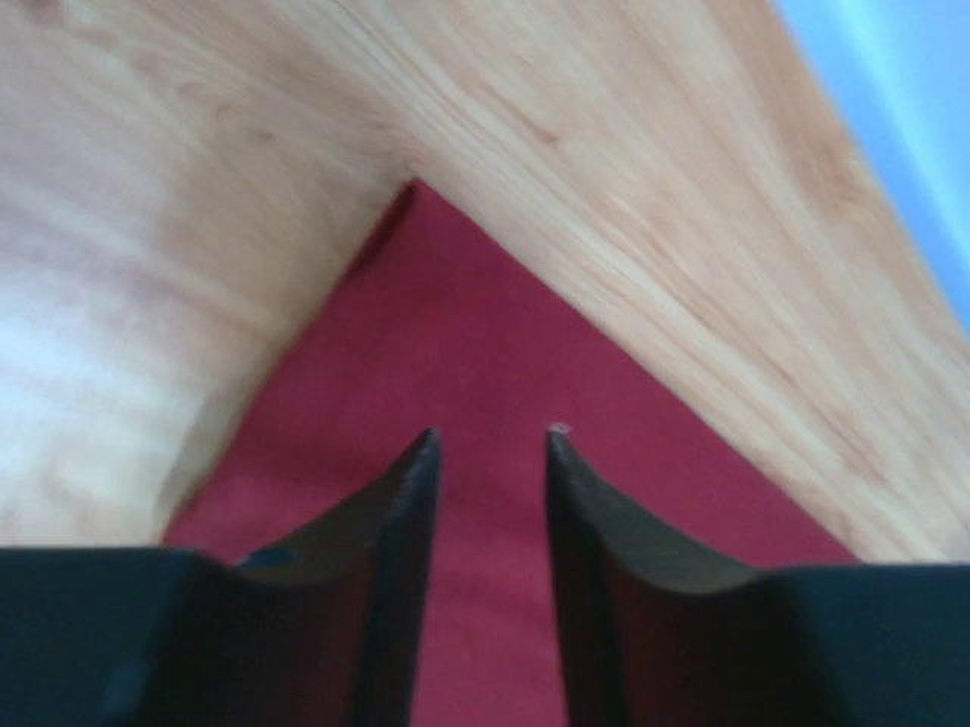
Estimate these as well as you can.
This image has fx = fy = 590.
Prompt: would 100 mm of forward travel leave the gripper short of the red cloth at 435,333
Response: Nope.

Prompt: Which way should I jog the tool to line it up with the red cloth at 435,333, left or right?
Response: left

